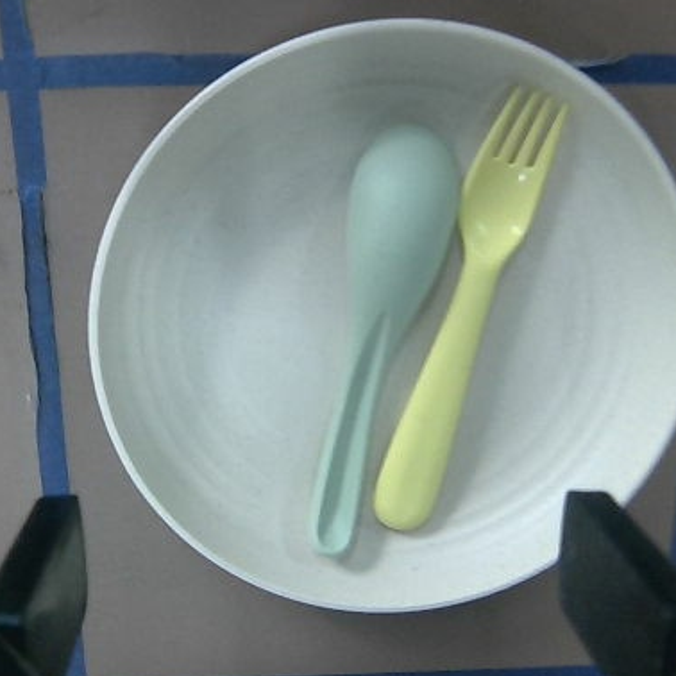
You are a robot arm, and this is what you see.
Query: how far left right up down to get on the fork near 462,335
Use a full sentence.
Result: To point right at the fork near 462,335, I need to shift 2 inches right and 0 inches up.
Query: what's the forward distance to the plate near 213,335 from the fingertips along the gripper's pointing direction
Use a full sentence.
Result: The approach-axis offset between the TCP and the plate near 213,335 is 5 inches.
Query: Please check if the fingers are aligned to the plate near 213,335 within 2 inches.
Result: Yes.
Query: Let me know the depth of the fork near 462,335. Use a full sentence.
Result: The fork near 462,335 lies at roughly 11 inches from the camera.
